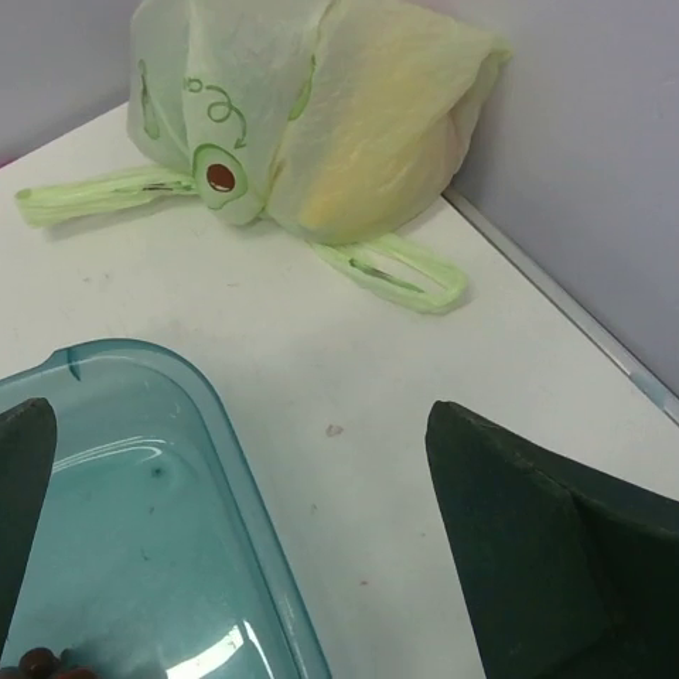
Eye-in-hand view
**Question:** The plastic bag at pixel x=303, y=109 closer than 27 in to the fingertips? Reply YES or NO.
**Answer:** YES

**Question:** Please report the left/right offset of the teal tray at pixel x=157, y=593 from the gripper. Use a full sentence.
**Answer:** With respect to the gripper tips, the lateral displacement of the teal tray is 2.2 in to the left.

**Question:** Give the along-axis distance from the fingertip plane to the teal tray. Use a full sentence.
**Answer:** To be level with the teal tray, the gripper must still advance 1.6 in.

